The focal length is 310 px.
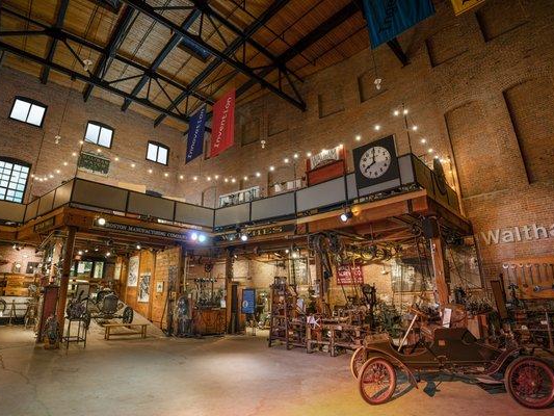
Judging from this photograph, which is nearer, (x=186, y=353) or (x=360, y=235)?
(x=186, y=353)

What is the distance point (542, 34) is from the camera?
1014 cm

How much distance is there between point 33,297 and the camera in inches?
489

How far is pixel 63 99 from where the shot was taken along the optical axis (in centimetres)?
1685

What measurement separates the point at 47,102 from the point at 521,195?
69.6 ft

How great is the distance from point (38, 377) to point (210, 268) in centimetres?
943

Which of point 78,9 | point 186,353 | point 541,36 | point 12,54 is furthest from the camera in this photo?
point 12,54

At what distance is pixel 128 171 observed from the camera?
1831cm

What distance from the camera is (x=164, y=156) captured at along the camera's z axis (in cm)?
2041

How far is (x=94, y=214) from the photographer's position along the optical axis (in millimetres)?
9985

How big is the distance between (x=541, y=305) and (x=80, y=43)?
1862 cm

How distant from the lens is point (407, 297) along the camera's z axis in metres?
11.5

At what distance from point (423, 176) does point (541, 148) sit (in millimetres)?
4404

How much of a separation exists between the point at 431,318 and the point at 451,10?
472 inches

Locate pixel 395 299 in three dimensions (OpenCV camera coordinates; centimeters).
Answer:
(435, 336, 1180)

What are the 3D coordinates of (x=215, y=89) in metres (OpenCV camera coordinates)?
(-3.38, -6.47, 17.15)

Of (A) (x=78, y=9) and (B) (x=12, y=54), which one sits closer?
(A) (x=78, y=9)

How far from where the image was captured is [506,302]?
885cm

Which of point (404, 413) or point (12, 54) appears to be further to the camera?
point (12, 54)

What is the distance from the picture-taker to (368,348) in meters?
4.85

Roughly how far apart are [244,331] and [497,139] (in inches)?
447

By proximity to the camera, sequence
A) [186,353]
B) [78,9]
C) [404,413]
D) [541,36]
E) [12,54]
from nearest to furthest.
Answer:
[404,413], [186,353], [541,36], [78,9], [12,54]

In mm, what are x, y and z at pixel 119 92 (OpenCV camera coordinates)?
(-7885, -5774, 15382)
